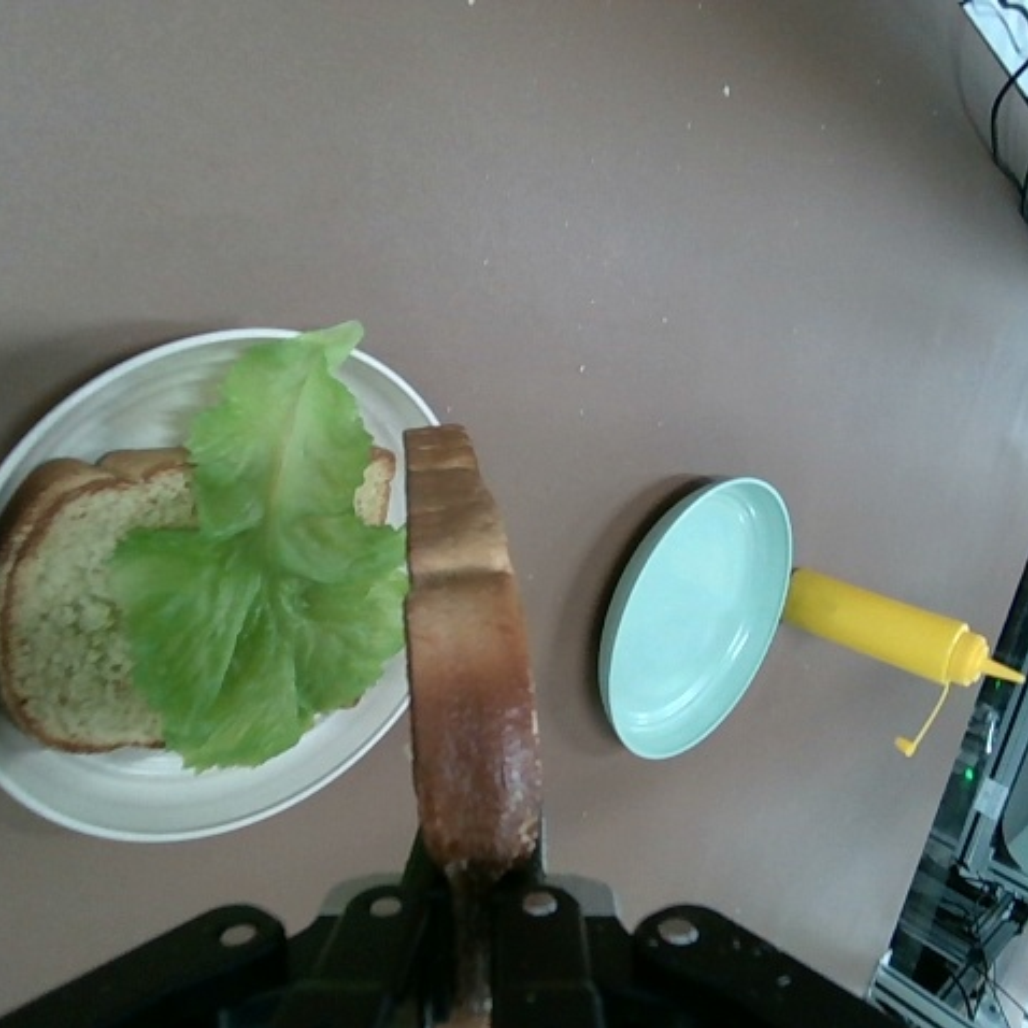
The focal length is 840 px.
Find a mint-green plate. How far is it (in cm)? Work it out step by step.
Location: (691, 622)
Opposite edges: (638, 754), (748, 478)
Size in the image = sqrt((748 - 638)^2 + (754 - 478)^2) = 297 px
True size ≈ 19.9 cm
Depth = focal length * true size / size in the image = 840 * 19.9 / 297 = 56.3 cm
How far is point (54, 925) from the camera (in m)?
0.321
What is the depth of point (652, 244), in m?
0.450
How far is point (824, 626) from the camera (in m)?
0.675
